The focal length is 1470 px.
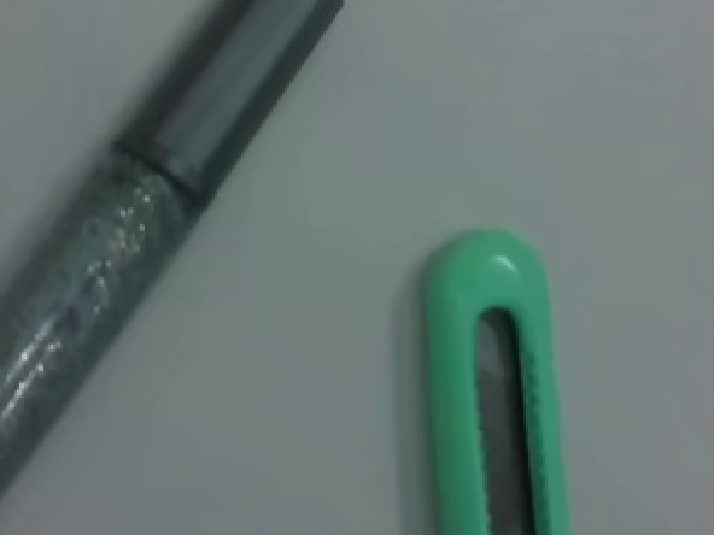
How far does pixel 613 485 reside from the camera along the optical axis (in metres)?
0.203

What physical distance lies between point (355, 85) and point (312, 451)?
48 mm

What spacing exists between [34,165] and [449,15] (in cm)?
5.9

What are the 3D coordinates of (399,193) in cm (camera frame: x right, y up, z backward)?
(0.6, 1.0, -19.5)

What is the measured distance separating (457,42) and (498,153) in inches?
0.62

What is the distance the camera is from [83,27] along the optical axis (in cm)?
18.2

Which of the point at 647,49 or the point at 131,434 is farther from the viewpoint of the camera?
the point at 647,49

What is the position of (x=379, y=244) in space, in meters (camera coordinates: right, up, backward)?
(0.003, 0.003, -0.194)

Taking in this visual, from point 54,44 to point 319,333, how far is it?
5.0cm

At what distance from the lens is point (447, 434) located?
192mm

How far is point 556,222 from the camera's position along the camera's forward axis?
20.2cm

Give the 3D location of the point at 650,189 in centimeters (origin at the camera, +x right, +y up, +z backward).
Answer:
(3.9, 1.1, -20.7)

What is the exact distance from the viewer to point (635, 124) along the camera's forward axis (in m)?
0.206

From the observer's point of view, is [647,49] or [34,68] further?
[647,49]

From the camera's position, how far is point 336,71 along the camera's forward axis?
0.193 m

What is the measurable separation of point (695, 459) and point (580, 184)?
4.0 centimetres

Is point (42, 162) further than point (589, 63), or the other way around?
point (589, 63)

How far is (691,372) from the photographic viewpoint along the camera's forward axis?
0.680ft

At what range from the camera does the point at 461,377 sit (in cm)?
19.4

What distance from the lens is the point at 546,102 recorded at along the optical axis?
0.202 m

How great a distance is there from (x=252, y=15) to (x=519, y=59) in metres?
0.042
